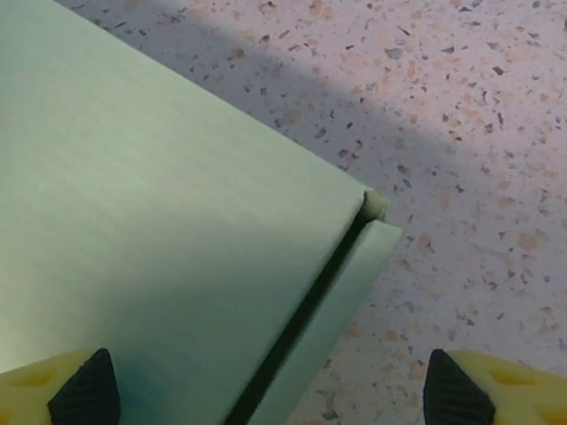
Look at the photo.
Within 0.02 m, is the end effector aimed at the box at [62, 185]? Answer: No
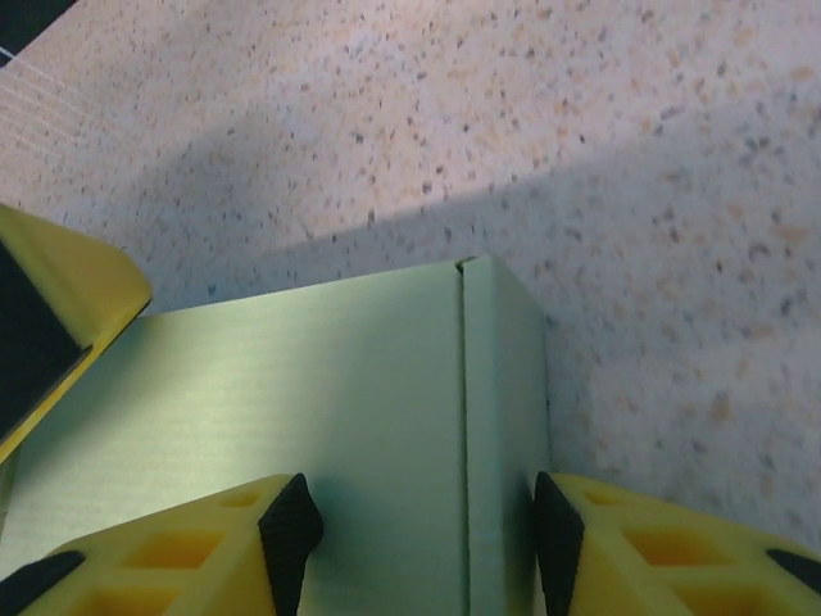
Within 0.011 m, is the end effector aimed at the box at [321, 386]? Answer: No
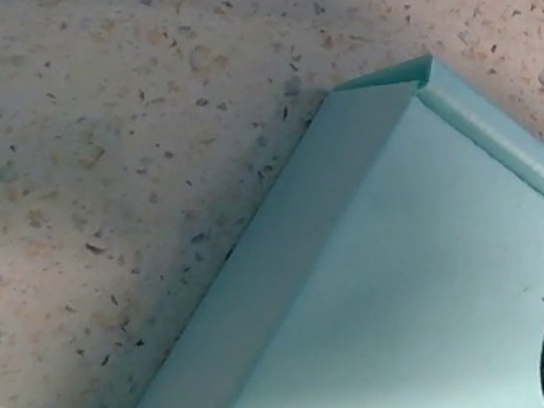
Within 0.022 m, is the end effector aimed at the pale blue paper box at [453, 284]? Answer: No
